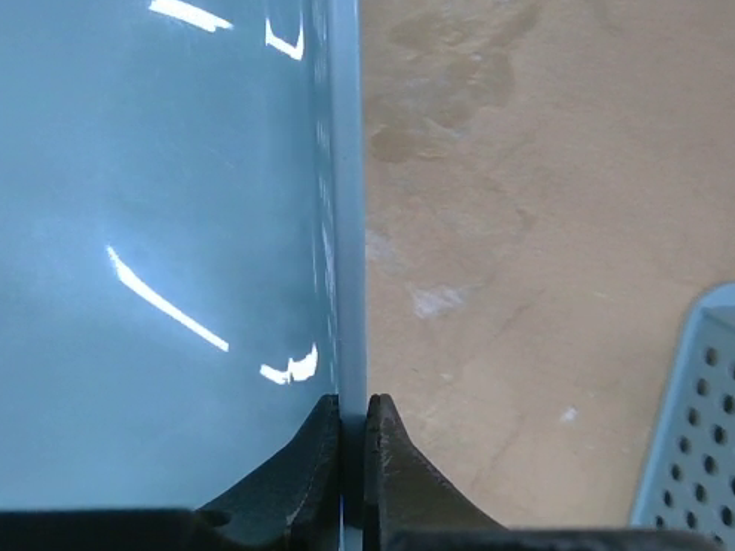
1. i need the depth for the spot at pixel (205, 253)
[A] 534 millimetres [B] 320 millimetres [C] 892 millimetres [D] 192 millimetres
D
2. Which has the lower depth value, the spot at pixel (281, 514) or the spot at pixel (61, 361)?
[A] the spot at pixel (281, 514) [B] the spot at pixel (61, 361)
A
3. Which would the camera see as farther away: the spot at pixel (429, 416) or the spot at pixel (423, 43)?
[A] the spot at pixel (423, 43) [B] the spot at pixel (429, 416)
B
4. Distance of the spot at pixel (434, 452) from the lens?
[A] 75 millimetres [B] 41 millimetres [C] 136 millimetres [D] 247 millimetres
D
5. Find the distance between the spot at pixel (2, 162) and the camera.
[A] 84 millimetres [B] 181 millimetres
B
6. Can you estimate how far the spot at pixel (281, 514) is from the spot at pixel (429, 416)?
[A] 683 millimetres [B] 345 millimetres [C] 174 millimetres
C
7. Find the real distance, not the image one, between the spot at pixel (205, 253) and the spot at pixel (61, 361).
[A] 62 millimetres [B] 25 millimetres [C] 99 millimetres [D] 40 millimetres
A
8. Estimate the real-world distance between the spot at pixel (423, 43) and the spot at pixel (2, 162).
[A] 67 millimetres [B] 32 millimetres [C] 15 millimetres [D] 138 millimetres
D
